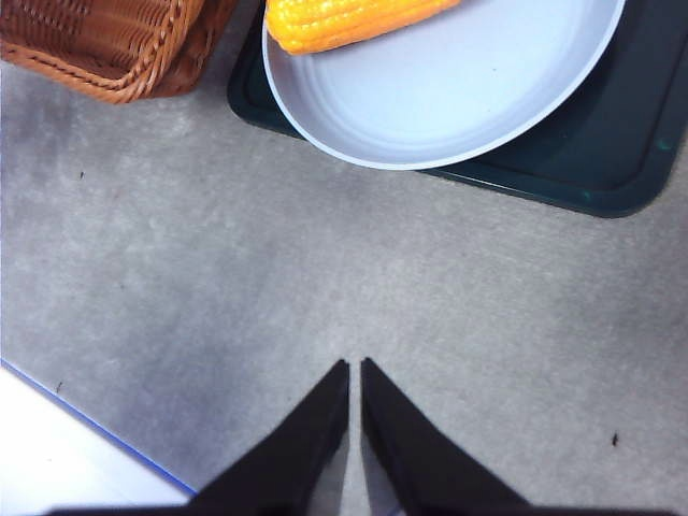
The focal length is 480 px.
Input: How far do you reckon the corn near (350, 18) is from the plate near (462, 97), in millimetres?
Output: Close to 75 mm.
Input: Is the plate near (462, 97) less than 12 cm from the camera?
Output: no
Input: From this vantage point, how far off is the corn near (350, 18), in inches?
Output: I'd say 10.4 in.
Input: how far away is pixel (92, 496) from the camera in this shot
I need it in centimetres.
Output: Its depth is about 31.5 cm.
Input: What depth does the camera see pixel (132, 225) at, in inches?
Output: 13.6 in, roughly.
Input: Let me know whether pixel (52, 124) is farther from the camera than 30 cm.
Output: yes
